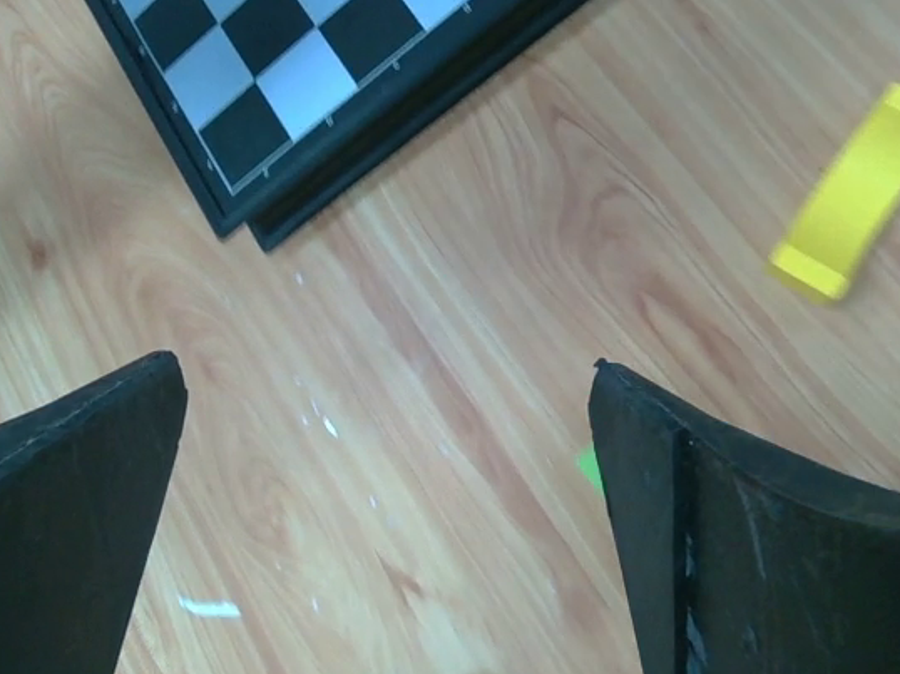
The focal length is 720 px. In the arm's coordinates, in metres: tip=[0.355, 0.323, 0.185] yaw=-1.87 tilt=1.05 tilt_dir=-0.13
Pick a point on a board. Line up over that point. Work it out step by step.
Board: pixel (380, 4)
Going straight down, the gripper lands at: (513, 381)
Offset right in the image ≈ -0.045 m
Offset up in the image ≈ 0.156 m
Image right, in the arm's axes = (cos(yaw), sin(yaw)) = (cos(-1.87), sin(-1.87)) = (-0.295, -0.956)
Image up, in the arm's axes = (-sin(yaw), cos(yaw)) = (0.956, -0.295)
Move = offset right × image right + offset up × image up = -0.045 × (-0.295, -0.956) + 0.156 × (0.956, -0.295) = (0.162, -0.003) m
New position = tip + move = (0.355, 0.323) + (0.162, -0.003) = (0.517, 0.320) m
Distance to move = √(0.162² + (-0.003)²) = 0.162 m
Lined up already (within 0.02 m)? 0.162 ≥ 0.02, so no
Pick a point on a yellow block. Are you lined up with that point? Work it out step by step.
Yellow block: pixel (869, 188)
Going straight down, the gripper lands at: (513, 381)
Offset right in the image ≈ 0.135 m
Offset up in the image ≈ 0.068 m
Image right, in the arm's axes = (cos(yaw), sin(yaw)) = (cos(-1.87), sin(-1.87)) = (-0.295, -0.956)
Image up, in the arm's axes = (-sin(yaw), cos(yaw)) = (0.956, -0.295)
Move = offset right × image right + offset up × image up = 0.135 × (-0.295, -0.956) + 0.068 × (0.956, -0.295) = (0.025, -0.149) m
New position = tip + move = (0.355, 0.323) + (0.025, -0.149) = (0.380, 0.174) m
Distance to move = √(0.025² + (-0.149)²) = 0.151 m
Lined up (within 0.02 m)? 0.151 ≥ 0.02, so no
